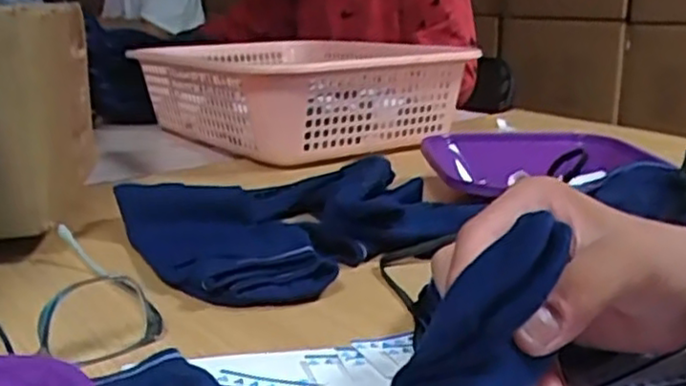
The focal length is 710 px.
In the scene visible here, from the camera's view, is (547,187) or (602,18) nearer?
(547,187)

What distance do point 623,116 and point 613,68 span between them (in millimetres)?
182

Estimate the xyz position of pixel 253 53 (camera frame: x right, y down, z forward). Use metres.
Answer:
(-0.122, -0.191, 0.969)

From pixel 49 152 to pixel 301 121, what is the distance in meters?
0.257

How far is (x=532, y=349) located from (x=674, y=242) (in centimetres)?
9.4

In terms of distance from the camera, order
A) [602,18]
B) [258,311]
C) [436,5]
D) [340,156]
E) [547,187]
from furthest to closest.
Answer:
[602,18] > [436,5] > [340,156] > [258,311] > [547,187]

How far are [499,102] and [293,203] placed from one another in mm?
1249

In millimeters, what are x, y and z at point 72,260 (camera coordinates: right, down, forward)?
(-171, 42, 447)

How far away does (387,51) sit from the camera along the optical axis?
86.3 cm

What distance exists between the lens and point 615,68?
92.09 inches

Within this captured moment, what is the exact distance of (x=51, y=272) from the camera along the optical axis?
43.8cm

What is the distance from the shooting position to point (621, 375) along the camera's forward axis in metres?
0.331

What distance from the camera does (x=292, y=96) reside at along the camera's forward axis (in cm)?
65.5

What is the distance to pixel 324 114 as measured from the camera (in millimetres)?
666

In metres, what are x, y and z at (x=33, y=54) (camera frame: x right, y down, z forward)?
(-0.191, -0.085, 0.439)

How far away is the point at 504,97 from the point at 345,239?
1346mm

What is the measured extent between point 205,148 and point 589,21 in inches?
75.09

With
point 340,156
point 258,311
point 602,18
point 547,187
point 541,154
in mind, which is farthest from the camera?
point 602,18

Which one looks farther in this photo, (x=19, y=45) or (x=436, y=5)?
(x=436, y=5)

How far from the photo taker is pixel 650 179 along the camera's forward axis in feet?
1.433

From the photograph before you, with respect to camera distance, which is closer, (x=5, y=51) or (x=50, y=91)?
(x=5, y=51)

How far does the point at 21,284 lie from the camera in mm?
428

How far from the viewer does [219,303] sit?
1.293 feet
